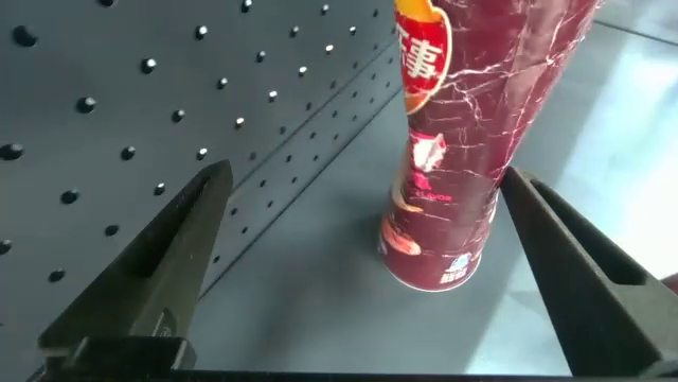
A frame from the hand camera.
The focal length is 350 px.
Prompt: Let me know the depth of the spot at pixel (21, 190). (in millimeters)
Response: 111

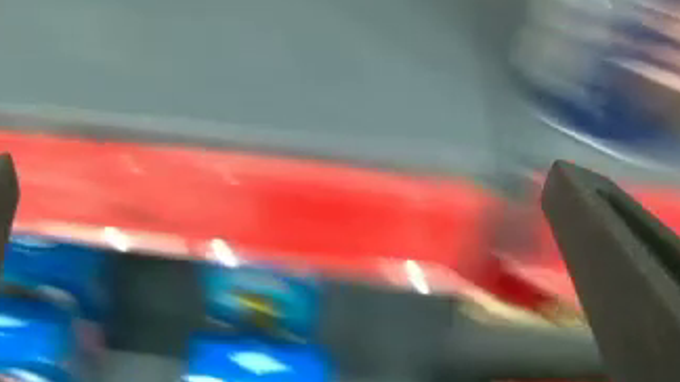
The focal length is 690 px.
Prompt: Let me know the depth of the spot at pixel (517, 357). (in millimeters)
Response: 791

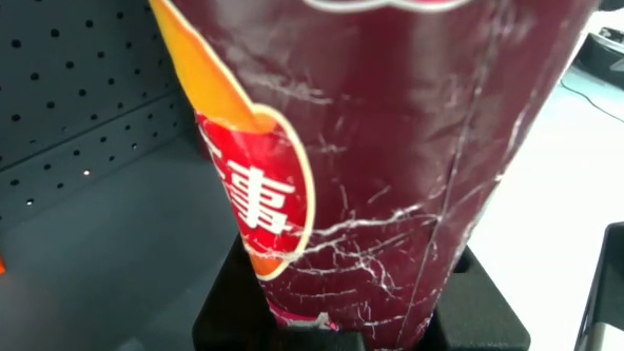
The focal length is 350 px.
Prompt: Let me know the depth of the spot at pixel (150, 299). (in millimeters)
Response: 276

